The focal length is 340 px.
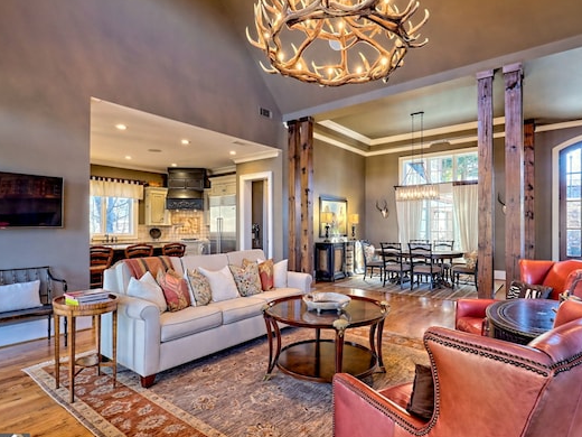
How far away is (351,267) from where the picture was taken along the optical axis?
8327 millimetres

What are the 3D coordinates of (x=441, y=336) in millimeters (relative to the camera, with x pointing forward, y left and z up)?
(954, -443, -347)

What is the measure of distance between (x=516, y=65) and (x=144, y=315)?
201 inches

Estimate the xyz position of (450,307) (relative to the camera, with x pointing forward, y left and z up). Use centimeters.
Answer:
(499, -246, -137)

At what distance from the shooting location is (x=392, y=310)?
4.84 metres

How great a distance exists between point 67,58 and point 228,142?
2.78m

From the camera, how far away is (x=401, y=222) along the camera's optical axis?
866 centimetres

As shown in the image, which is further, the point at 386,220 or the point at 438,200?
the point at 386,220

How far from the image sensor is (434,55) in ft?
15.2

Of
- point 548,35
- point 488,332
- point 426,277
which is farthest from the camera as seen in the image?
point 426,277

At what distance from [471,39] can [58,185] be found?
5.49 metres

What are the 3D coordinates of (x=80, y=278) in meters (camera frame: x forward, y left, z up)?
(4.43, 2.62, -0.75)

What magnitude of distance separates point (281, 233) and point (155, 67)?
3.61m

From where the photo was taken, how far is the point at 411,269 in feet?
21.4

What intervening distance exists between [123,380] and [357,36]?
11.5 ft

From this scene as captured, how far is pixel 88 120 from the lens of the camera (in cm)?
447

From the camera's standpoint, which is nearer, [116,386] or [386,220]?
[116,386]

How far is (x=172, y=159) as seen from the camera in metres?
8.48

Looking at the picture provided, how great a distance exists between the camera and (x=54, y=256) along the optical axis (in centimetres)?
424

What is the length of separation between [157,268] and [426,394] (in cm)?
290

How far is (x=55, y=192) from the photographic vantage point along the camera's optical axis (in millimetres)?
4176

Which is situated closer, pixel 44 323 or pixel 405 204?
pixel 44 323

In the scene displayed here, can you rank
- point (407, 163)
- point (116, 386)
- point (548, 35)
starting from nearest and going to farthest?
point (116, 386)
point (548, 35)
point (407, 163)
